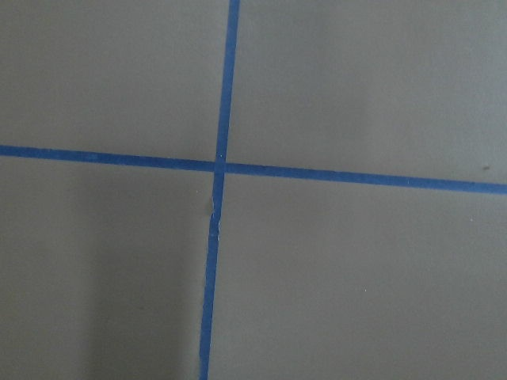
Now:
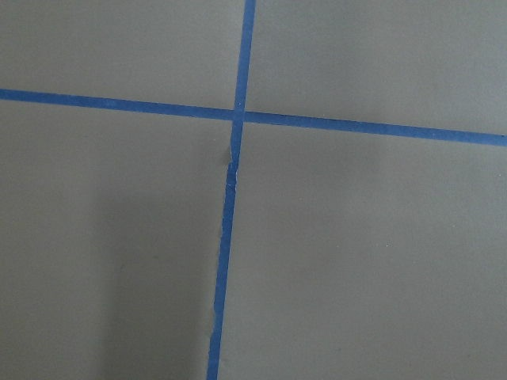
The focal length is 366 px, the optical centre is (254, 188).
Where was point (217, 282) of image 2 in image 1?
[202, 331]
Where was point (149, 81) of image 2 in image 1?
[130, 134]
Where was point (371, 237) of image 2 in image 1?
[350, 282]
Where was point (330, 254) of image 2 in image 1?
[311, 300]
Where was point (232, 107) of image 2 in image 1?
[213, 158]
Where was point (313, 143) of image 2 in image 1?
[293, 193]
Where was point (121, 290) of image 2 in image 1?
[107, 342]
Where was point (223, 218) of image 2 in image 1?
[206, 268]
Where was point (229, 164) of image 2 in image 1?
[211, 215]
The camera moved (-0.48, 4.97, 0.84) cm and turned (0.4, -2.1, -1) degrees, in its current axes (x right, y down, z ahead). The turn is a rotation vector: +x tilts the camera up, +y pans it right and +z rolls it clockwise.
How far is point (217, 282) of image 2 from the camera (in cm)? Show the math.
Same point in image 1: (202, 331)
Lens distortion: small
Corrected for the turn = (202, 331) rotated by (-0.4, 2.1, 1) degrees = (213, 332)
Disparity in y = 332 - 282 = 50 px
Pixels from centre = 332 - 188 = 144 px
Depth = (focal length * move down - pixels from centre * move ahead) / disparity = (366 * 4.97 - 144 * 0.84) / 50 = (1819.02 - 120.96) / 50 = 1698.06 / 50 = 34.0 cm
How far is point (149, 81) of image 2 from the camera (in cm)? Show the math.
Same point in image 1: (130, 134)
Lens distortion: small
Corrected for the turn = (130, 134) rotated by (-0.4, 2.1, 1) degrees = (146, 135)
Disparity in y = 135 - 81 = 54 px
Pixels from centre = 135 - 188 = -53 px
Depth = (focal length * move down - pixels from centre * move ahead) / disparity = (366 * 4.97 - (-53) * 0.84) / 54 = (1819.02 - (-44.52)) / 54 = 1863.54 / 54 = 34.5 cm
